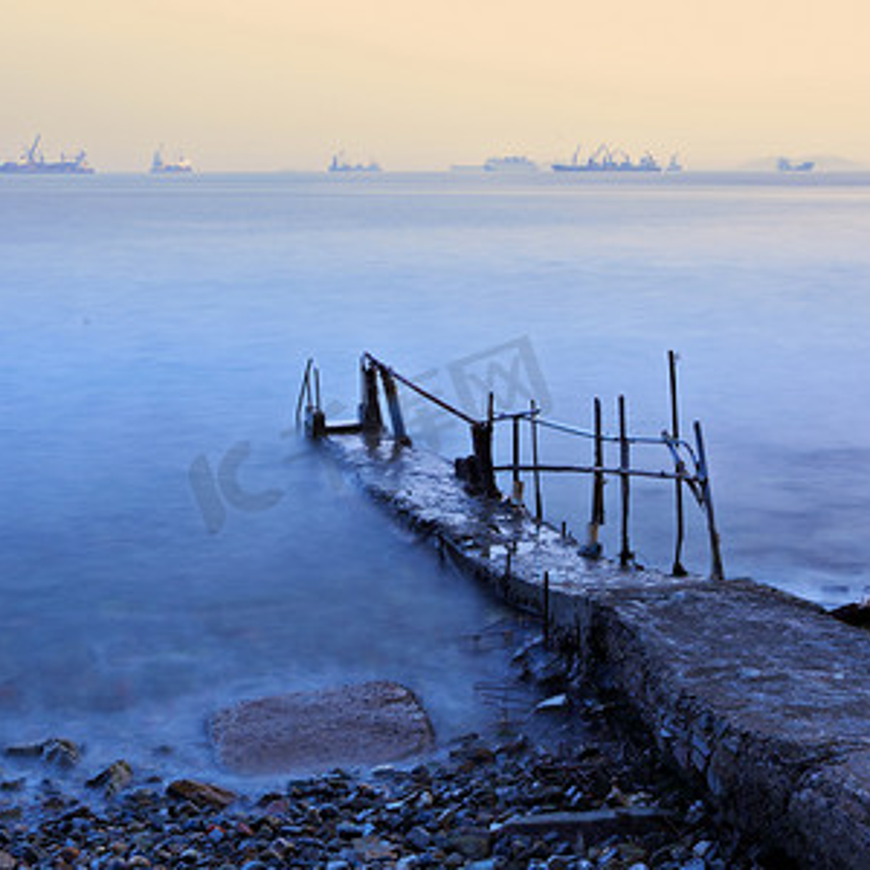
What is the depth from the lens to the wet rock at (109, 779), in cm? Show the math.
Opposite edges: (89, 789), (128, 762)
True span across the line of sight ≈ 27.9 cm
Span in the image = √((128 - 89)² + (789 - 762)²) = 47 px
Focal length ≈ 1200 px
Depth = focal length · true span / span in the image = 1200 · 27.9 / 47 = 712.3 cm
